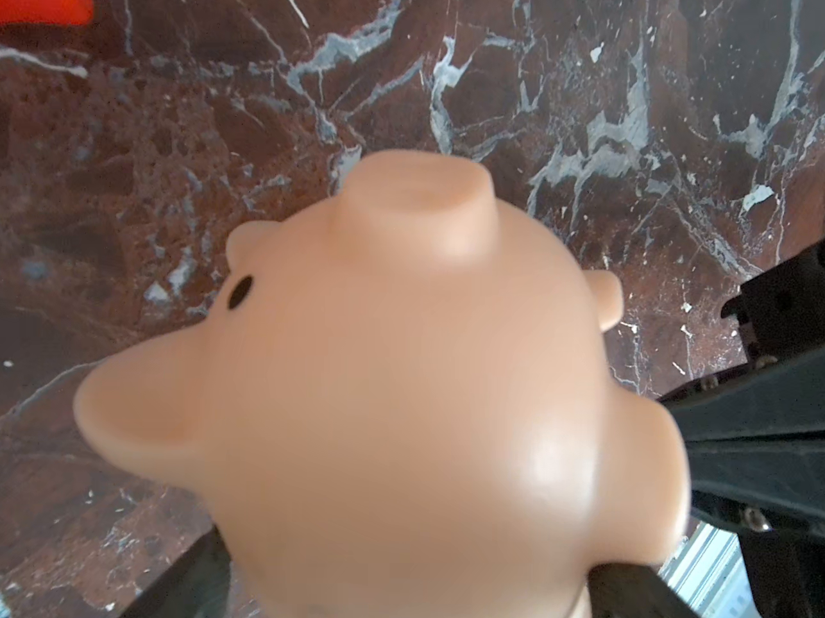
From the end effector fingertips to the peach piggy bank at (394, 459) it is 1.6 inches.
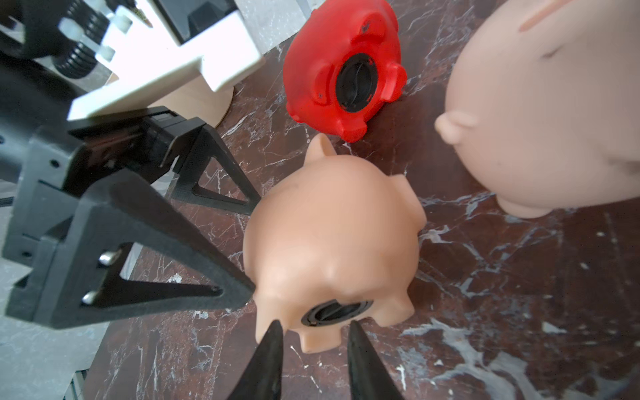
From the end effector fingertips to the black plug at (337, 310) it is 1.2 inches.
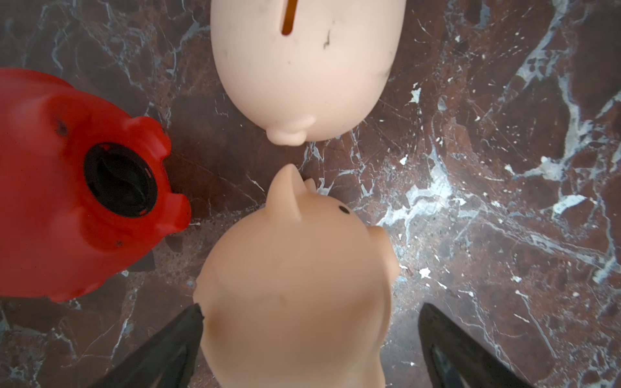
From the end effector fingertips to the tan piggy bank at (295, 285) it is 0.5 inches.
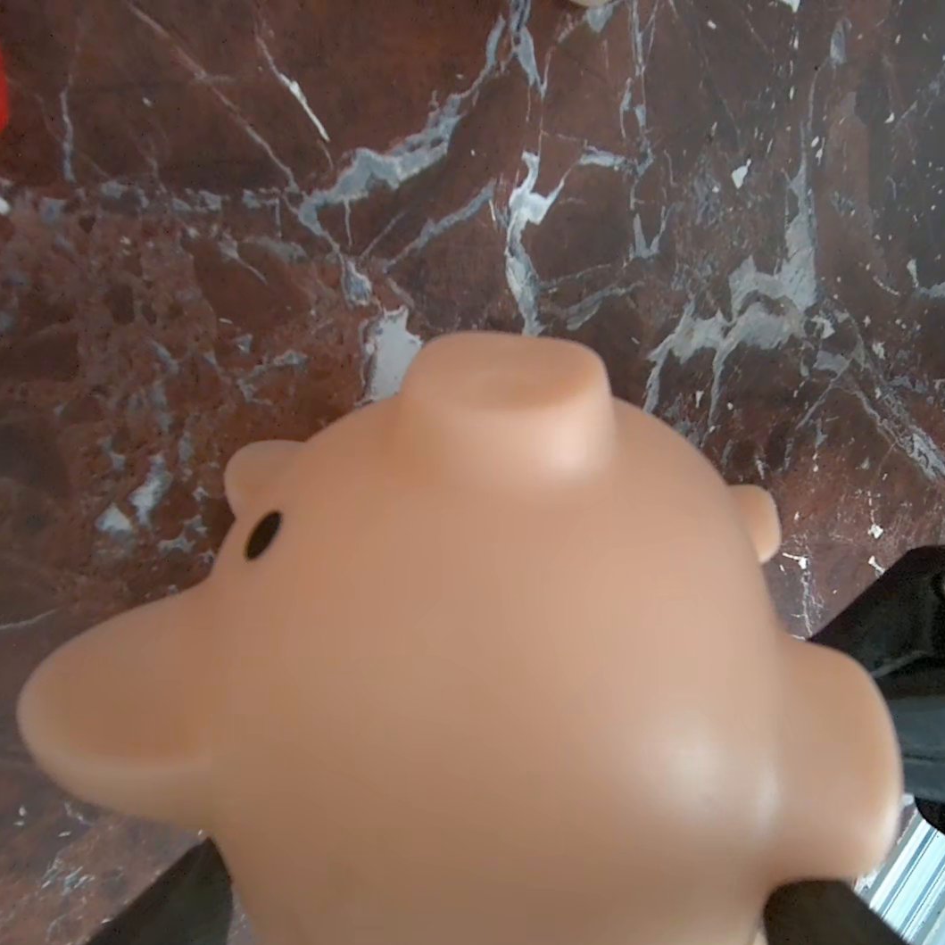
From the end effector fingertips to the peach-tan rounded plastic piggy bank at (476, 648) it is 1.9 inches.
